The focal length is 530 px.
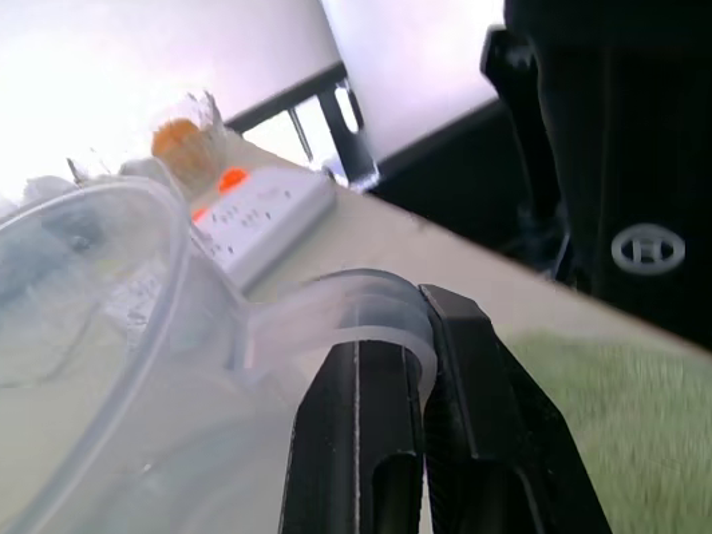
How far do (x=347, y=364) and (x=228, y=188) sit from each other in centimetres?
43.5

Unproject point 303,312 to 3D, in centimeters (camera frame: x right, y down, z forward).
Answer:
(-0.9, 0.7, 8.4)

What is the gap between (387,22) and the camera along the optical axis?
2.860 feet

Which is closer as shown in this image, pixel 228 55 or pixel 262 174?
pixel 262 174

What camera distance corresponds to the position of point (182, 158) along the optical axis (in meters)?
0.53

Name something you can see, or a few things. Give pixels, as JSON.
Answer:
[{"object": "cloudy plastic cup", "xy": [62, 308]}]

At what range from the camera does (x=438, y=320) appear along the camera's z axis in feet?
0.26

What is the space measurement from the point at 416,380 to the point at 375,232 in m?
0.31

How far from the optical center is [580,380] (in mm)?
184

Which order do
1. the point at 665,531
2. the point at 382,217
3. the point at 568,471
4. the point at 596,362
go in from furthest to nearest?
the point at 382,217 → the point at 596,362 → the point at 665,531 → the point at 568,471

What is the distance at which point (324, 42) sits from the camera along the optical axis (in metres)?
0.85

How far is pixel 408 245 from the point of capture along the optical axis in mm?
351

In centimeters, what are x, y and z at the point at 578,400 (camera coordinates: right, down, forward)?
(7.4, 4.4, 17.5)

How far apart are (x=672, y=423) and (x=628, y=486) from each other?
0.091 ft

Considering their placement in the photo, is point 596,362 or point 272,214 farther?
point 272,214

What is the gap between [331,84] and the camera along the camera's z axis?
2.837 feet

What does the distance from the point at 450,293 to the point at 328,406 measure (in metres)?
0.03

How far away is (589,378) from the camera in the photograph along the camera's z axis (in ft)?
0.60
